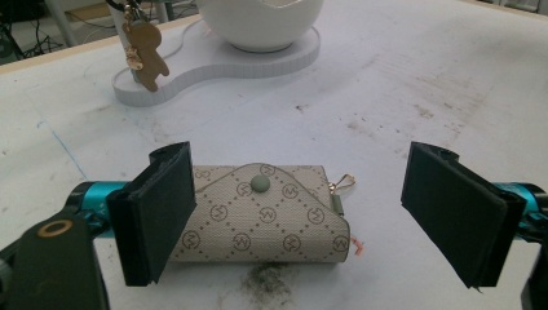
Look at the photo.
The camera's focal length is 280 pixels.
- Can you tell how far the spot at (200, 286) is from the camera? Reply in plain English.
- The camera is separated from the spot at (200, 286) by 5.7 inches.
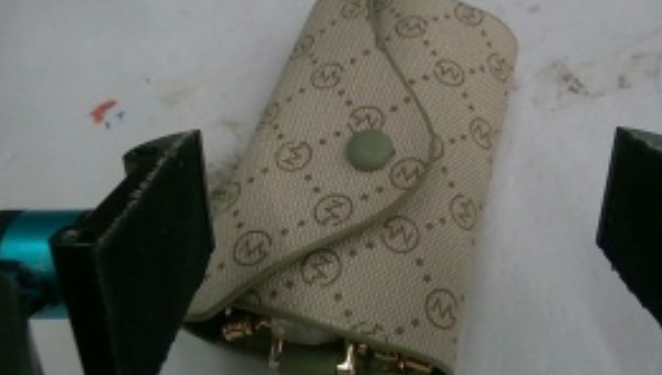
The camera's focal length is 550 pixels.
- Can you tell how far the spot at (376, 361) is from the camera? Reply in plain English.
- The camera is separated from the spot at (376, 361) by 4.7 inches.
